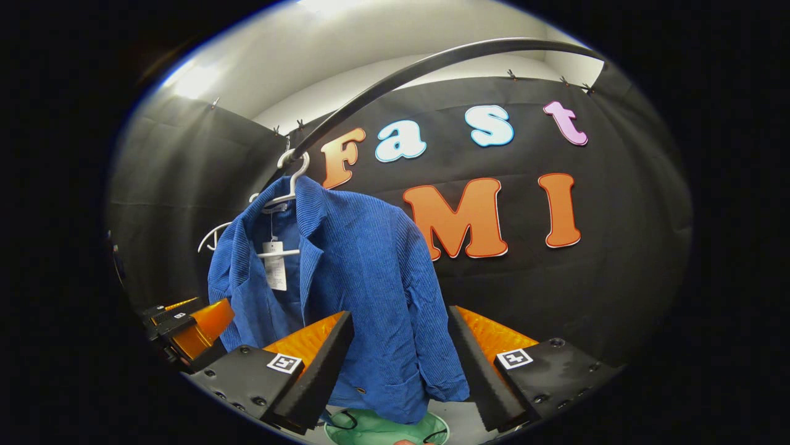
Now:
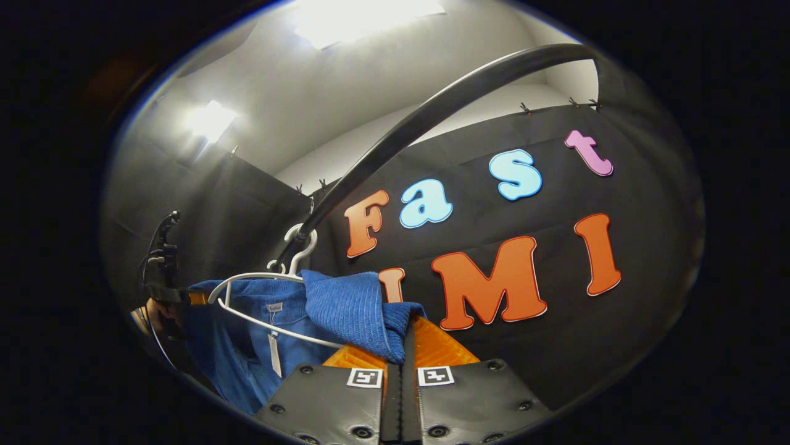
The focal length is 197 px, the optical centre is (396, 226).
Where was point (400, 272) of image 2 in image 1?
hidden
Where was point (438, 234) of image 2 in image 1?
[410, 169]
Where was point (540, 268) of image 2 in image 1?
[503, 209]
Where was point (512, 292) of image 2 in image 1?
[476, 228]
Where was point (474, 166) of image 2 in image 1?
[450, 113]
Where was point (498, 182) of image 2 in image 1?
[472, 129]
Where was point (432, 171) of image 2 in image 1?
[409, 113]
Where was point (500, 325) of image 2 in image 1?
[464, 260]
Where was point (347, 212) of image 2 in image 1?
[323, 148]
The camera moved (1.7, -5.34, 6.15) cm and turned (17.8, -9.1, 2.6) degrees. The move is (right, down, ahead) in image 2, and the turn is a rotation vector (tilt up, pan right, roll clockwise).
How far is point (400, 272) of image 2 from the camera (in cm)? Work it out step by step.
In image 1: hidden, so can't triangulate
Estimated depth ≈ 72.7 cm
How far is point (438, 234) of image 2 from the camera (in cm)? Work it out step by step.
In image 1: (410, 169)
Lens distortion: too large to triangulate
Estimated depth ≈ 70.6 cm
